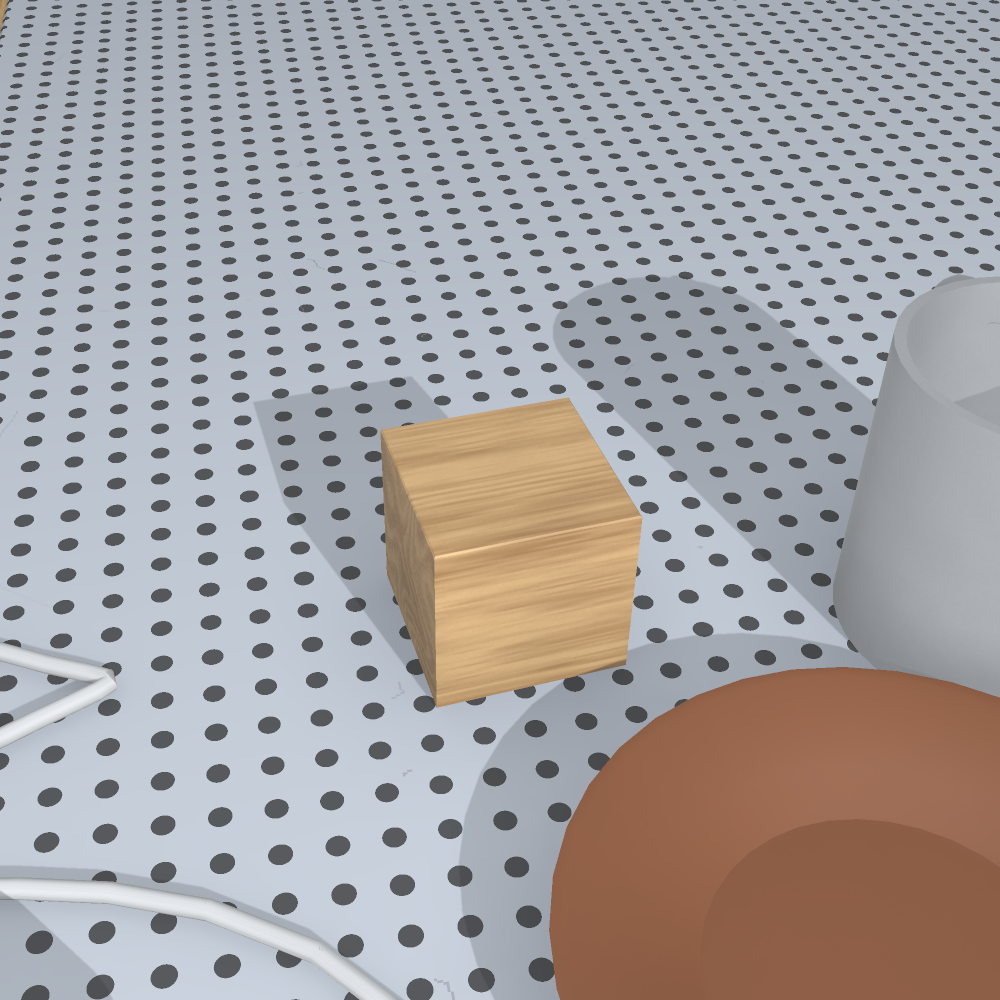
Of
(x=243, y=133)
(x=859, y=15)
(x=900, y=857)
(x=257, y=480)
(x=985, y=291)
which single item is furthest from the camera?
(x=859, y=15)

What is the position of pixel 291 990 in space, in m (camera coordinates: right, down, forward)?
(-0.044, 0.104, 0.286)

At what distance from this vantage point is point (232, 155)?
0.595m

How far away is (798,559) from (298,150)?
0.322m

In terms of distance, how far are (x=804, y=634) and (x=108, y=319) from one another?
0.903 feet

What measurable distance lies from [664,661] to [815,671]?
0.046 metres

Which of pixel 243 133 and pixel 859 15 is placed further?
pixel 859 15

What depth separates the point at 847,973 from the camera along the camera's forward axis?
28.7 centimetres

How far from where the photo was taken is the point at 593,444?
0.349 meters

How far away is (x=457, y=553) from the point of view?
1.037ft

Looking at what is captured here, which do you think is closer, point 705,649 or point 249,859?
point 249,859

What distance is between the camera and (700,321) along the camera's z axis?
49.6cm

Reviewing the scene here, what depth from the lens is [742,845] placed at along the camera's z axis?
1.020 ft

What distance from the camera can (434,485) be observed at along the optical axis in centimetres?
33.5

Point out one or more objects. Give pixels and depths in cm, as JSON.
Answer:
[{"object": "mug", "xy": [931, 497], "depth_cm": 32.2}]

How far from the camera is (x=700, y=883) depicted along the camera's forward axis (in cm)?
30.2

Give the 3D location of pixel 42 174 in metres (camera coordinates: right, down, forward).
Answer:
(-0.196, -0.140, 0.578)

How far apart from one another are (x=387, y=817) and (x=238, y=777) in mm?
39
